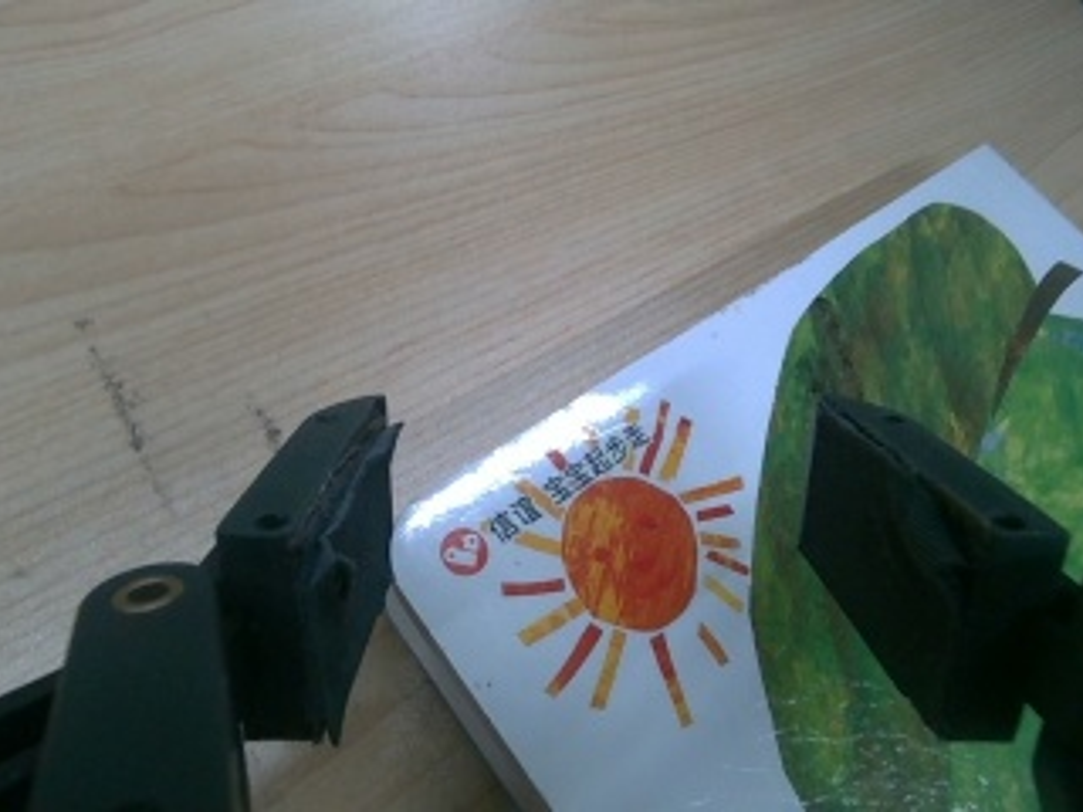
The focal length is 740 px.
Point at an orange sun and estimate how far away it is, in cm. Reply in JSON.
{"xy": [634, 549], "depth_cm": 11.0}
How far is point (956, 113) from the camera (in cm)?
21.3
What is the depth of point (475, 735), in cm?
11.3
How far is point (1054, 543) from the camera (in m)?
0.07
